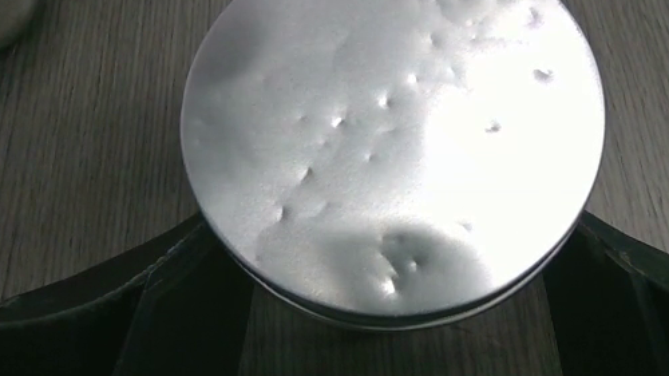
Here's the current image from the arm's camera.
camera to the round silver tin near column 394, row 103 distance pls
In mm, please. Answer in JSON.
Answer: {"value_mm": 98}
